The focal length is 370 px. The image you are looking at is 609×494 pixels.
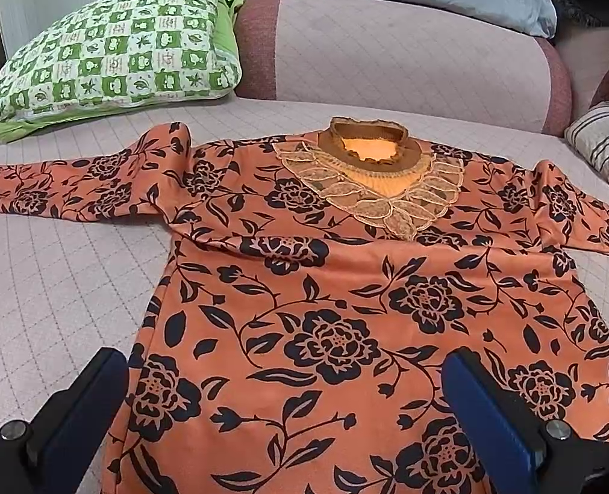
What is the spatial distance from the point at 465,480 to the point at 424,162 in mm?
447

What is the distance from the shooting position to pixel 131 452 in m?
0.222

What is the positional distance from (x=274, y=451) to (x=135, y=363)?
5.24 inches

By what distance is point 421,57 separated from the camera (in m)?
0.676

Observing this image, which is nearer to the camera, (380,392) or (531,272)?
(380,392)

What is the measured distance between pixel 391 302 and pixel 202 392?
0.189 m

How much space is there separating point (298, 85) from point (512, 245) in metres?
0.506

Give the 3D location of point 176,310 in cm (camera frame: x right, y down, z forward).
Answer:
(-11.4, 5.7, 31.6)

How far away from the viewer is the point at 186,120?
1.981 feet

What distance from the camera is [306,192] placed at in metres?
0.438

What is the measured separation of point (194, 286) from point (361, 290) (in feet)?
0.522

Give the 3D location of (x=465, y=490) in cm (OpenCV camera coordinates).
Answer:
(12.2, 17.9, 21.3)

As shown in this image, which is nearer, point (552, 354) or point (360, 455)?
point (360, 455)

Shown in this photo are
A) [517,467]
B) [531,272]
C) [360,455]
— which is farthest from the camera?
[531,272]

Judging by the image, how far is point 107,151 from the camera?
1.724ft

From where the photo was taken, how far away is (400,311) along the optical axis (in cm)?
33.6

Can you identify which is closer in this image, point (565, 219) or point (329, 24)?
point (565, 219)

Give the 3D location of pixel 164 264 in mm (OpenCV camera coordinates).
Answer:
(-146, 19, 369)

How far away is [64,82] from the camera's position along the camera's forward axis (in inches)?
20.35

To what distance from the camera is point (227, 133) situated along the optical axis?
1.897 ft

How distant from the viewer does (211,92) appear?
24.47 inches

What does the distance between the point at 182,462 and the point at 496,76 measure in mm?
872

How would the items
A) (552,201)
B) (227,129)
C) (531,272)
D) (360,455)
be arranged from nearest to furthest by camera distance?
(360,455) < (531,272) < (552,201) < (227,129)
